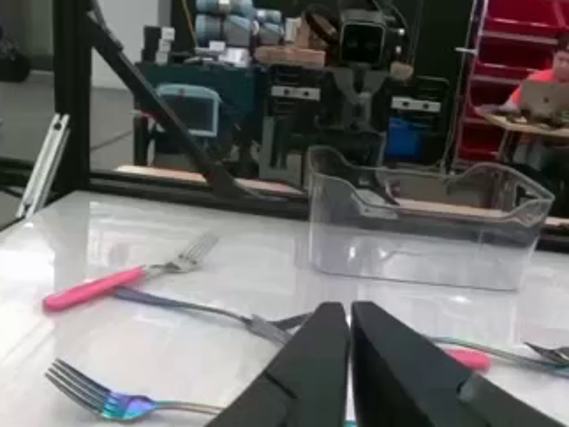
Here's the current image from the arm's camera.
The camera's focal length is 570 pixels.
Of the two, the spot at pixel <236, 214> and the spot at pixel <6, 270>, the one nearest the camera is the spot at pixel <6, 270>.
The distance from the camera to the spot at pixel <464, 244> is 588mm.
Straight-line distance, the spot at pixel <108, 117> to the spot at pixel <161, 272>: 4964mm.
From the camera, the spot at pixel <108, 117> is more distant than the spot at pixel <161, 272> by 4645mm.
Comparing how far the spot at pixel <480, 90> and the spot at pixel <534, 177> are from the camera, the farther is the spot at pixel <480, 90>.
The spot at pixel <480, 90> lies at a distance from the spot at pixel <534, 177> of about 1661mm.
